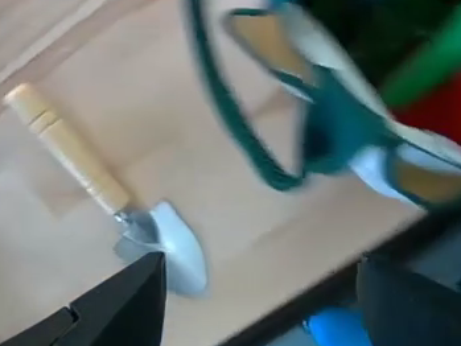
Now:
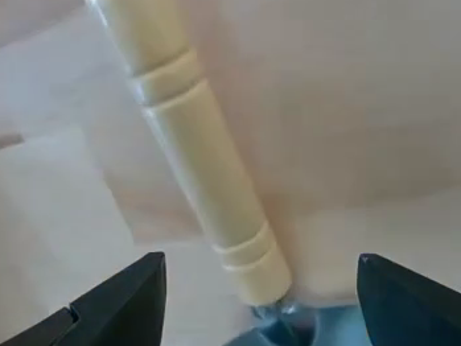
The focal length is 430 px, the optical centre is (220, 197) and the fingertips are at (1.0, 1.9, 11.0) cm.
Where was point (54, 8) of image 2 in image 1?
out of view
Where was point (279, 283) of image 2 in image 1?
[121, 199]
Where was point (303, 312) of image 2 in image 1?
[143, 214]
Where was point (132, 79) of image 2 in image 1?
[30, 125]
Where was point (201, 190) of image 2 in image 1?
[76, 167]
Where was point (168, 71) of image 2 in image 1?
[43, 117]
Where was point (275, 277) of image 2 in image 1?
[118, 197]
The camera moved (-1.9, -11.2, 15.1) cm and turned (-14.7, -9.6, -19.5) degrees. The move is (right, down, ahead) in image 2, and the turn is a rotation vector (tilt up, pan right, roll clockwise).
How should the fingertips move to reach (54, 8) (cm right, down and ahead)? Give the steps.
Same point in image 1: out of view, so can't triangulate
Depth ≈ 12.7 cm
Right of the camera ≈ -5.0 cm
Down from the camera ≈ -5.7 cm
From the fingertips = (right, down, depth) - fingertips = (-5.0, -5.7, 12.7) - (1.0, 1.9, 11.0) = (-6.0, -7.6, 1.7) cm
Would the fingertips close on that exact spot? no
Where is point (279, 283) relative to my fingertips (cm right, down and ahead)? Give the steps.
Same point in image 1: (121, 199)
Lens distortion: small
Corrected for the turn = (121, 199) rotated by (14.7, 9.6, 19.5) degrees = (215, 67)
Shift in y = 67 - 283 = -216 px
Pixels from centre = 67 - 197 = -130 px
Depth = (focal length · move down - pixels from centre · move ahead) / shift = (430 · (-11.2) - (-130) · 15.1) / (-216) = (-4816 - (-1963)) / (-216) = -2853 / (-216) = 13.2 cm
Right of the camera = (x - centre x) · depth / focal length = (279 - 220) · 13.2 / 430 = 1.8 cm
Down from the camera = (y - centre y) · depth / focal length = (283 - 197) · 13.2 / 430 = 2.6 cm
From the fingertips = (right, down, depth) - fingertips = (1.8, 2.6, 13.2) - (1.0, 1.9, 11.0) = (0.8, 0.7, 2.2) cm
Would the fingertips close on that exact spot? no
